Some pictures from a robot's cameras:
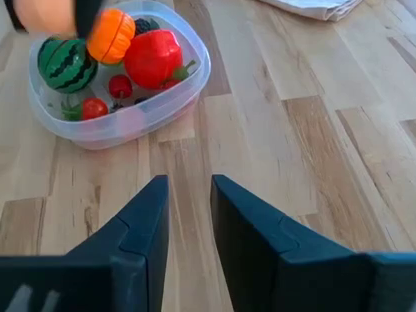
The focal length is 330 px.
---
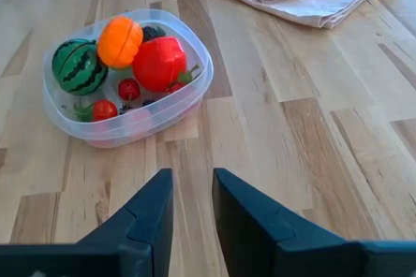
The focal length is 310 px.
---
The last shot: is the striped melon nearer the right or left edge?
Left
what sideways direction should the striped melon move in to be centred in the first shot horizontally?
Right
